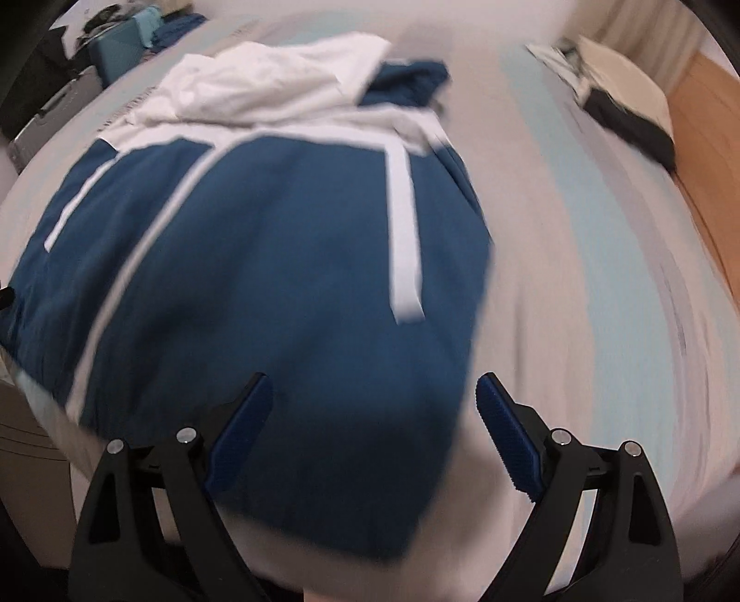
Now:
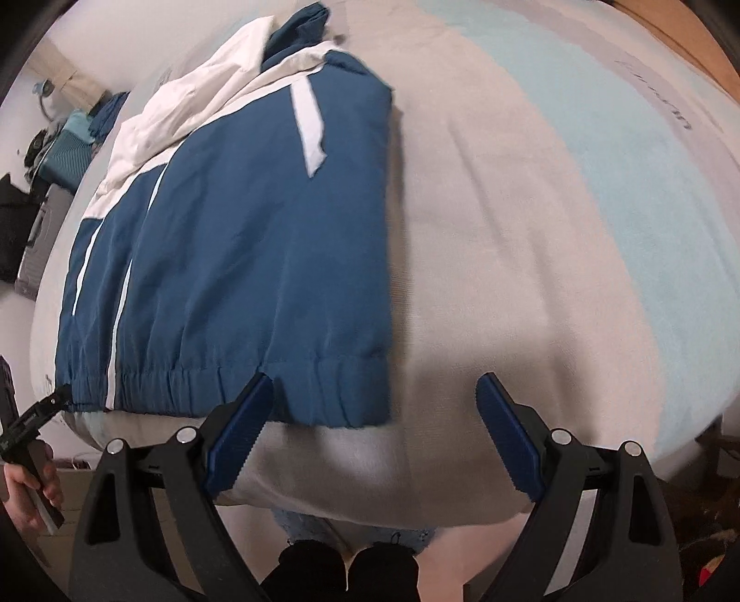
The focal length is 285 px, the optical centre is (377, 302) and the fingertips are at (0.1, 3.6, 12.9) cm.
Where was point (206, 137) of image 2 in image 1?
[277, 158]
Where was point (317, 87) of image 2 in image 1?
[416, 179]
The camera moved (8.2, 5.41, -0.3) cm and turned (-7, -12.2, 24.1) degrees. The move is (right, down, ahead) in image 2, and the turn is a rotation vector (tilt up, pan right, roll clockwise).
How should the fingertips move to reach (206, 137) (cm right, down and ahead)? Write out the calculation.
Same point in image 1: (277, 158)
Lens distortion: too large to triangulate
Depth by eye ~ 20.2 cm
Right of the camera ~ -16.2 cm
Down from the camera ~ -15.6 cm
From the fingertips = (right, down, depth) - fingertips = (-16.2, -15.6, 20.2) - (0.1, 3.6, 12.9) = (-16.3, -19.2, 7.3) cm
Between the fingers? no
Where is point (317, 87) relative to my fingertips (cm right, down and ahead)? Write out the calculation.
Same point in image 1: (416, 179)
Lens distortion: too large to triangulate
Depth by eye ~ 18.0 cm
Right of the camera ~ -4.9 cm
Down from the camera ~ -17.5 cm
From the fingertips = (right, down, depth) - fingertips = (-4.9, -17.5, 18.0) - (0.1, 3.6, 12.9) = (-5.0, -21.1, 5.1) cm
Between the fingers? no
